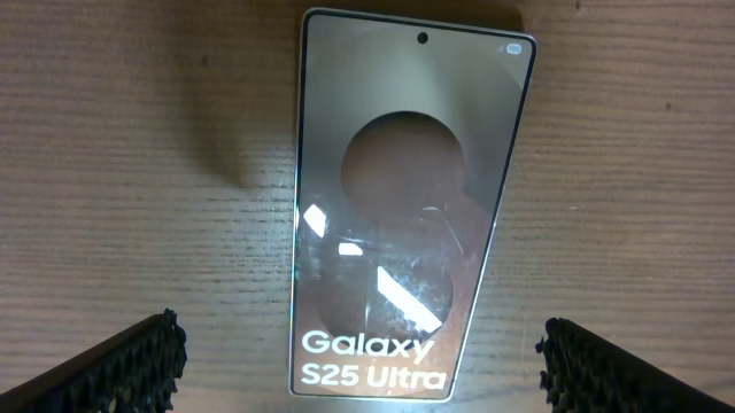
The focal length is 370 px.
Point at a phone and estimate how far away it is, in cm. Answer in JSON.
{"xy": [415, 85], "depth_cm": 12.8}
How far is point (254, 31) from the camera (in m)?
0.127
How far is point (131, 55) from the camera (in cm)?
12.6
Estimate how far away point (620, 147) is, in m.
0.151
